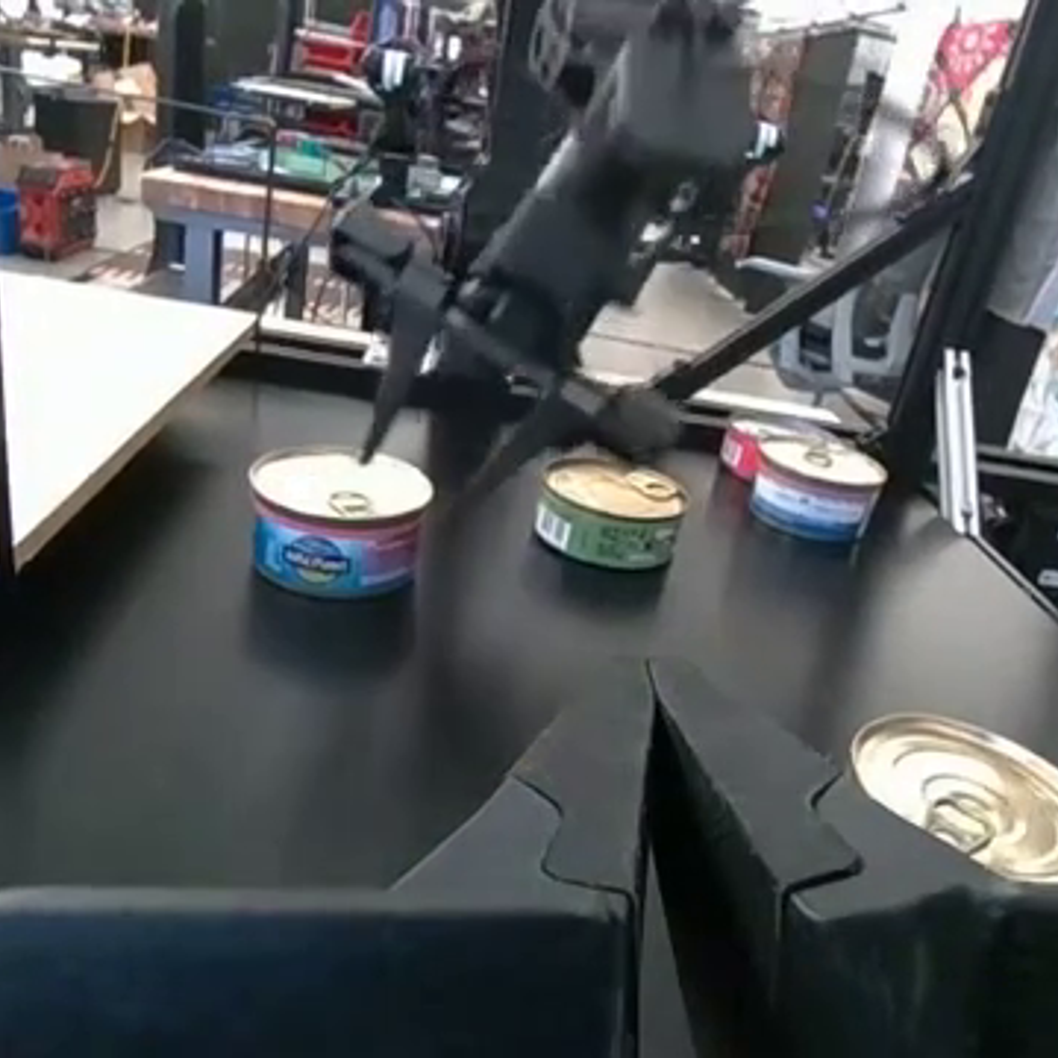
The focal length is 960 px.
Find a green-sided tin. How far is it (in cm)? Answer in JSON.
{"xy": [609, 512], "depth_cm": 51.8}
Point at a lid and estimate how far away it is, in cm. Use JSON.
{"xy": [950, 774], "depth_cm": 32.2}
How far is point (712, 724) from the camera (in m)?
0.085
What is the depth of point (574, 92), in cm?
43.2
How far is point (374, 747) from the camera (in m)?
0.348
